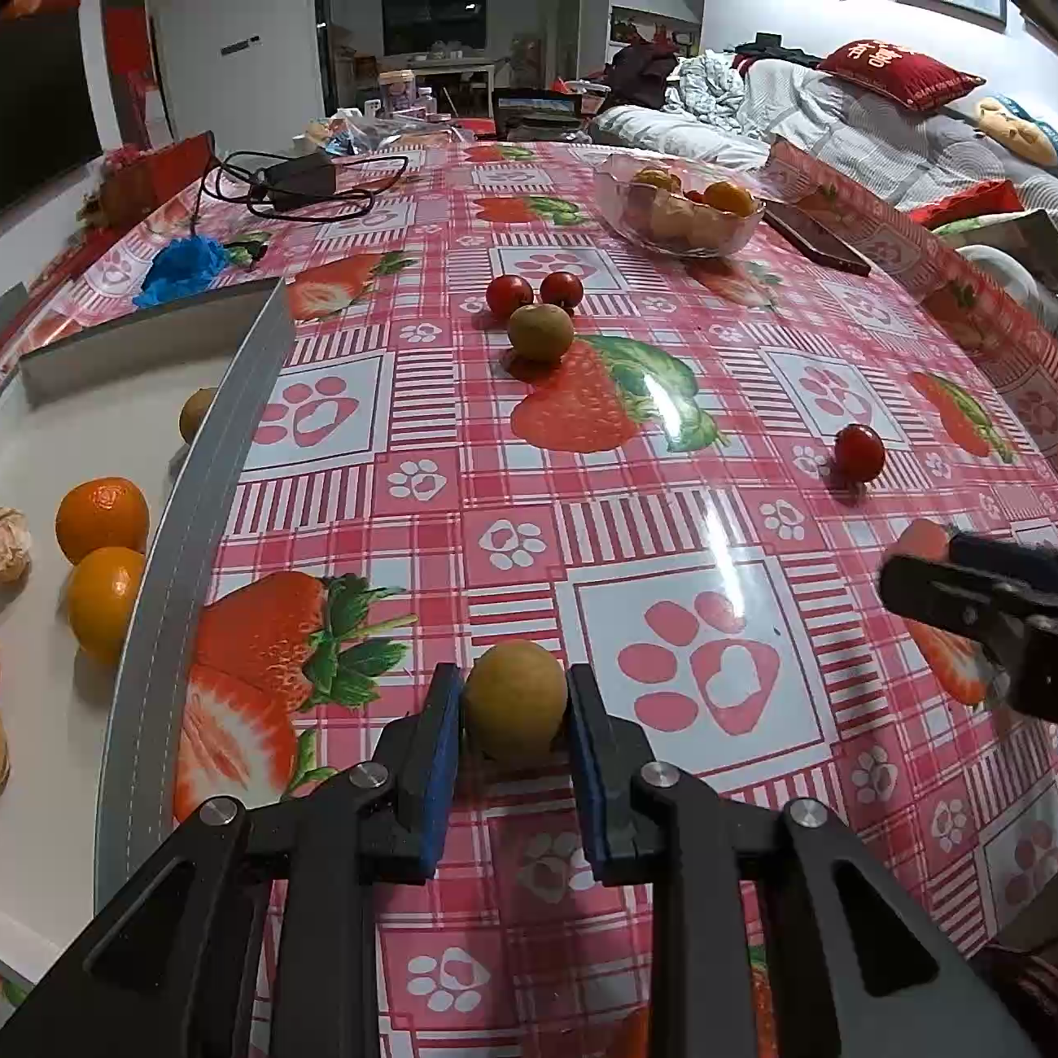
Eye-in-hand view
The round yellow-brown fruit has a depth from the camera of 10cm.
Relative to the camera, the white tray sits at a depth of 13cm.
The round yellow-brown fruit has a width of 2cm.
